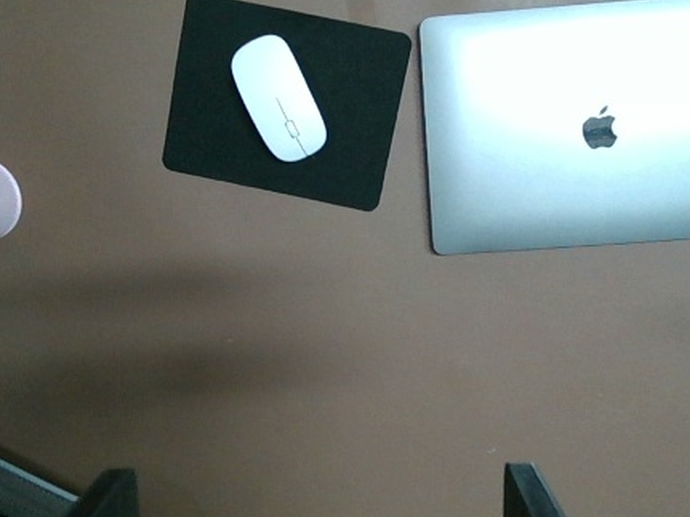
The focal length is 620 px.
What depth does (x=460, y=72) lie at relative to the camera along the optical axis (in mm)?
538

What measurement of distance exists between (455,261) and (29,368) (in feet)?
1.435

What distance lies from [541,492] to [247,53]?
0.486 metres

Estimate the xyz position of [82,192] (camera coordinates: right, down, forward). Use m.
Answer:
(-0.249, -0.062, 0.595)

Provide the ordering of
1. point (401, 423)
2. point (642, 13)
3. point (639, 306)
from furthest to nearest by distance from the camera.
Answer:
point (401, 423) > point (639, 306) > point (642, 13)

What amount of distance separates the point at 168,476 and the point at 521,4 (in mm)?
566

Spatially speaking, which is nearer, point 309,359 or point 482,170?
point 482,170

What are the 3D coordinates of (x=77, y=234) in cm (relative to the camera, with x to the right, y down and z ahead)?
(-25.7, -2.3, 60.3)

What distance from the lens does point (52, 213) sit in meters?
0.601

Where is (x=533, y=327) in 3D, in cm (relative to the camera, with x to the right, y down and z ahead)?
(17.8, 6.5, 58.1)

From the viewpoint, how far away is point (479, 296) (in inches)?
22.84

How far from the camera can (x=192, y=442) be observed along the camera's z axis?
632 mm

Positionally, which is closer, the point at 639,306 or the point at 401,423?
the point at 639,306

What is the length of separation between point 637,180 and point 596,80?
9.6cm

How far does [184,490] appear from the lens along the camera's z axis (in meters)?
0.642

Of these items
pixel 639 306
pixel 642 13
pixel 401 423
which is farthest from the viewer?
pixel 401 423

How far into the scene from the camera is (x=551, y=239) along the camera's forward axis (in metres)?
0.558

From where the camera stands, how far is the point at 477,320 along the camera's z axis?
0.584 meters

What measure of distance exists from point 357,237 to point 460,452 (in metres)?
0.235

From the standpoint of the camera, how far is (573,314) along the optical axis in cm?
57.5

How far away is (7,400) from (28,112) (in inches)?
11.46

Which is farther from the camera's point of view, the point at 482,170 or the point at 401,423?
the point at 401,423

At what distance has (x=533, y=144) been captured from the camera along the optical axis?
544 mm
